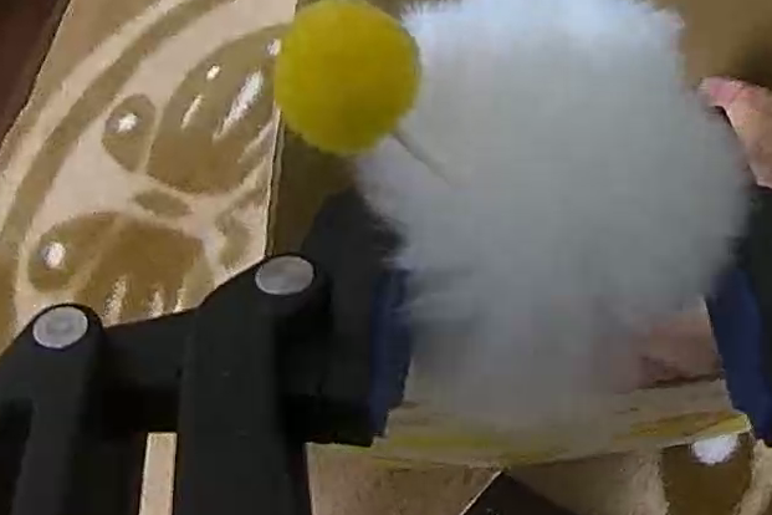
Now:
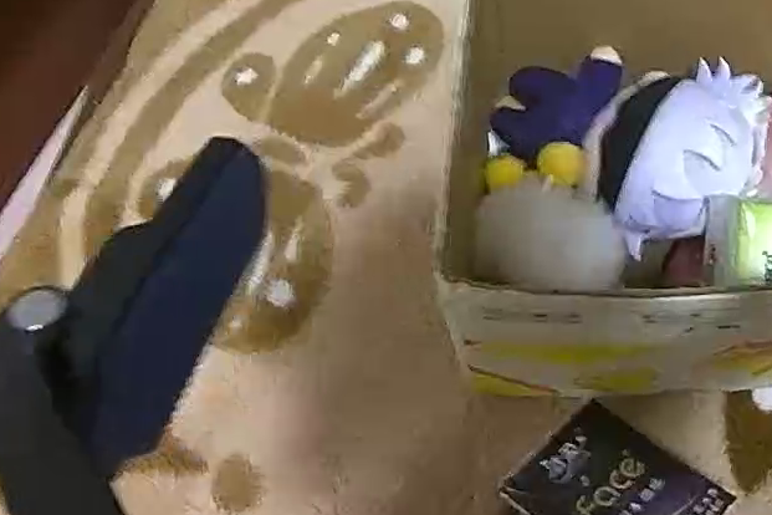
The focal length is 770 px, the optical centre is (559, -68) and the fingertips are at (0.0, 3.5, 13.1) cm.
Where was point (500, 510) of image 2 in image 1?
out of view
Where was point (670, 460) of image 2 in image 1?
out of view
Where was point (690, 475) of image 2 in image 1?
out of view
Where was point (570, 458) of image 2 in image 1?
out of view
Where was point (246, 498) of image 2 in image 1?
out of view
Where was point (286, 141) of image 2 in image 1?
[167, 192]
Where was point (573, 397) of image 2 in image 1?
[483, 468]
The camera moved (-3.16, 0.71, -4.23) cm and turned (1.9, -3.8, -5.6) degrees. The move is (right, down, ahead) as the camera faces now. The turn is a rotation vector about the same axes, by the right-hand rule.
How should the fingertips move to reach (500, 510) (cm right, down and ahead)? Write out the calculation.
Match in image 1: out of view, so can't triangulate
Depth by eye ≈ 20.9 cm
Right of the camera ≈ -2.0 cm
Down from the camera ≈ 19.9 cm
From the fingertips = (right, down, depth) - fingertips = (-2.0, 19.9, 20.9) - (0.0, 3.5, 13.1) = (-2.0, 16.4, 7.8) cm
If I closed now, would that point be between the fingertips? no
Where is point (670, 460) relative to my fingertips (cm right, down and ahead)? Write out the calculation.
Match in image 1: out of view, so can't triangulate
Depth by eye ≈ 20.7 cm
Right of the camera ≈ 3.7 cm
Down from the camera ≈ 17.4 cm
From the fingertips = (right, down, depth) - fingertips = (3.7, 17.4, 20.7) - (0.0, 3.5, 13.1) = (3.7, 13.9, 7.6) cm
If I closed now, would that point be between the fingertips? no
